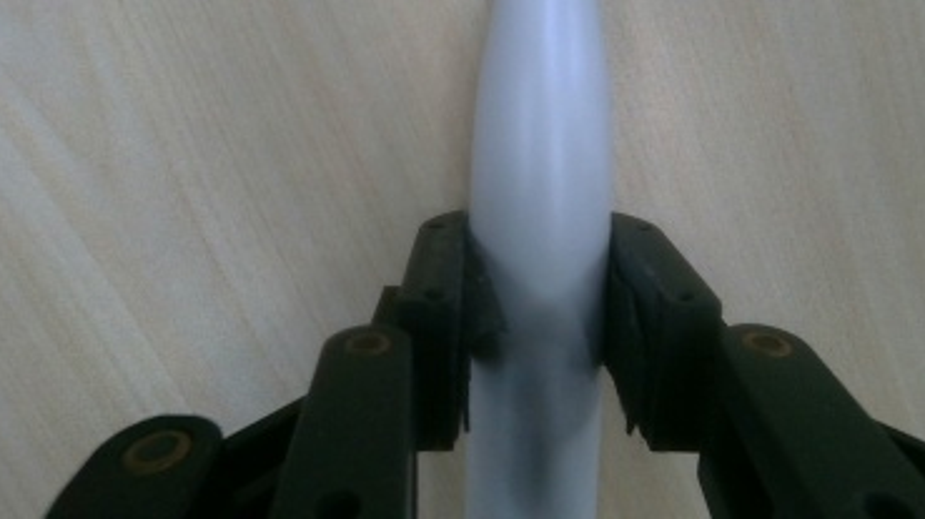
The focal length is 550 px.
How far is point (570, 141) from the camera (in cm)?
8.1
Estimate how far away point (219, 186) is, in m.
0.109
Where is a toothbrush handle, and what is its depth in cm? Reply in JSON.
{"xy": [537, 191], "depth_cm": 8.2}
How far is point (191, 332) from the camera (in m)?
0.114
